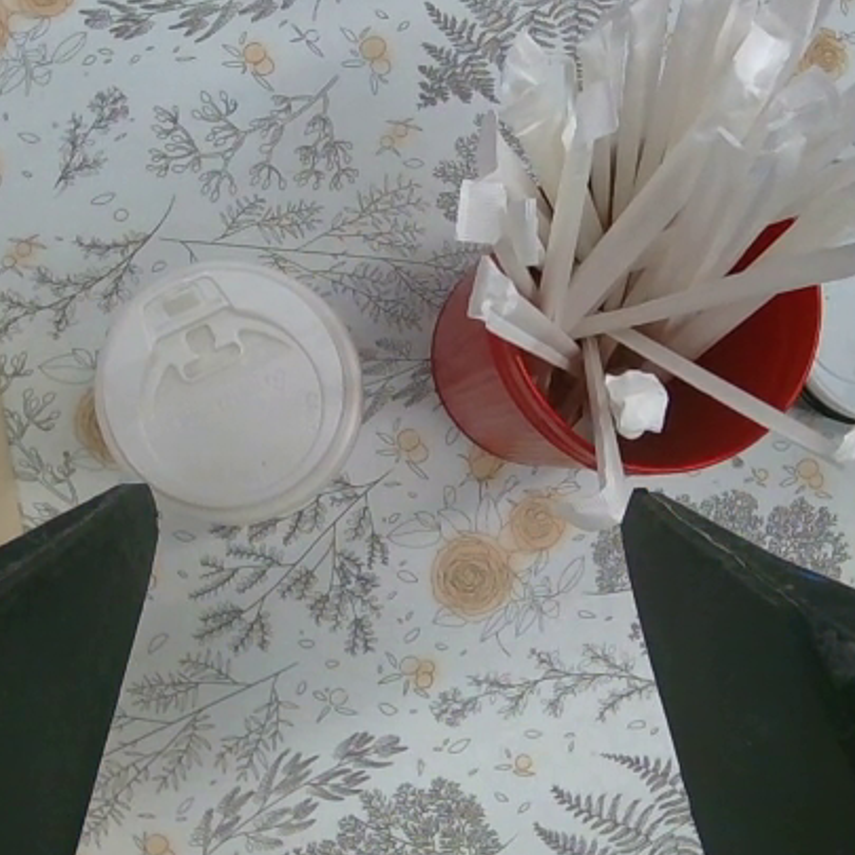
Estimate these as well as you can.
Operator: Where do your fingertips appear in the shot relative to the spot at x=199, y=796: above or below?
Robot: above
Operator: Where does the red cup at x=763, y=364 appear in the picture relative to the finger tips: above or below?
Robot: above
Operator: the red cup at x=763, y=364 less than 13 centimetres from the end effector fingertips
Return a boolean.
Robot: false
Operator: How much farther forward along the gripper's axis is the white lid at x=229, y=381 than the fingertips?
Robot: 97 millimetres
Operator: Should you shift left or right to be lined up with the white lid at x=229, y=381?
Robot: left
